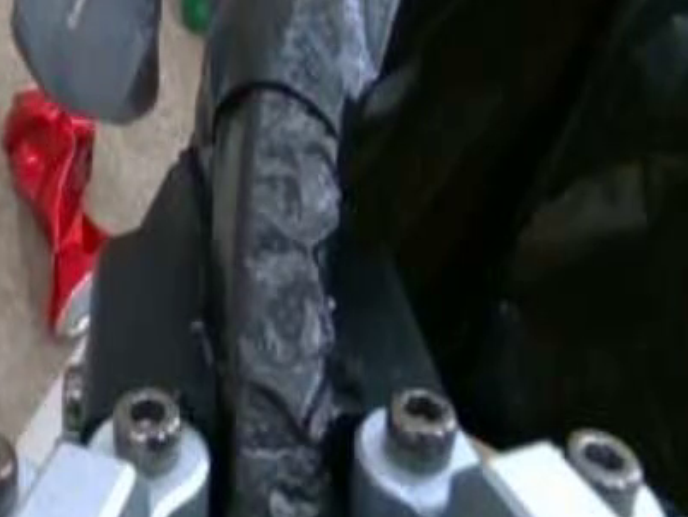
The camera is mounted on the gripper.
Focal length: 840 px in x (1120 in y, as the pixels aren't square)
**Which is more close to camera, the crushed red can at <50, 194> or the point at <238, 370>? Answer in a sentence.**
In the depth comparison of the crushed red can at <50, 194> and the point at <238, 370>, the closer one is the point at <238, 370>.

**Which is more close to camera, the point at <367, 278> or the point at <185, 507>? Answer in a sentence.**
In the depth comparison of the point at <367, 278> and the point at <185, 507>, the closer one is the point at <185, 507>.

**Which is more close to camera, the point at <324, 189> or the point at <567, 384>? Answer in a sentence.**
In the depth comparison of the point at <324, 189> and the point at <567, 384>, the closer one is the point at <324, 189>.

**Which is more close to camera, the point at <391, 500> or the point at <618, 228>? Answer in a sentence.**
In the depth comparison of the point at <391, 500> and the point at <618, 228>, the closer one is the point at <391, 500>.

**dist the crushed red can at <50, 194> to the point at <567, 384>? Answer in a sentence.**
A straight line from the crushed red can at <50, 194> to the point at <567, 384> would be 35.8 centimetres long.

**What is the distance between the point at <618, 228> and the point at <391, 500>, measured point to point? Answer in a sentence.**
The 3D distance between the point at <618, 228> and the point at <391, 500> comes to 13.6 centimetres.

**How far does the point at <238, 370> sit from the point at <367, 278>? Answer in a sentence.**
Measured in 3D, the distance from the point at <367, 278> to the point at <238, 370> is 2.6 centimetres.

